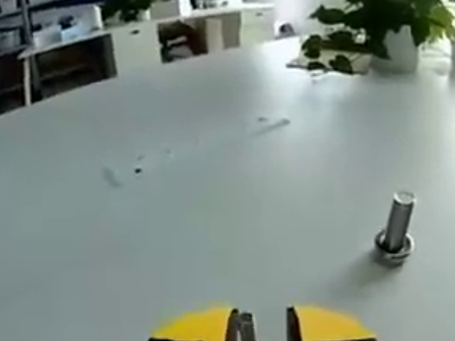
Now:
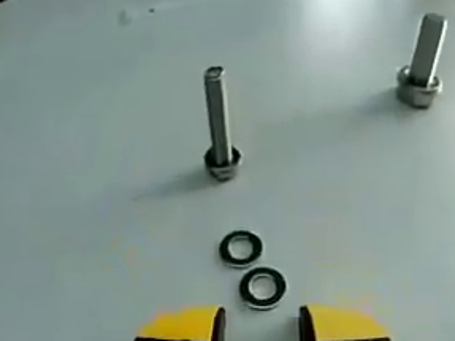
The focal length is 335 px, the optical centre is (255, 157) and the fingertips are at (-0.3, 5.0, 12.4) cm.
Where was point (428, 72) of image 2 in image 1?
[401, 239]
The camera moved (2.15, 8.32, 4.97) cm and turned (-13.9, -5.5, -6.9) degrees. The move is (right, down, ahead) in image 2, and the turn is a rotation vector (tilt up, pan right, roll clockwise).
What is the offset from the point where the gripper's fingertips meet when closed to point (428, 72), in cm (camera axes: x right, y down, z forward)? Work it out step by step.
In image 1: (401, 239)
Lens distortion: too large to triangulate
Depth by eye ~ 21.8 cm
Right of the camera ~ 12.8 cm
Down from the camera ~ -6.3 cm
From the fingertips = (right, down, depth) - fingertips = (12.8, -6.3, 21.8) - (-0.3, 5.0, 12.4) = (13.1, -11.3, 9.4) cm
Between the fingers? no
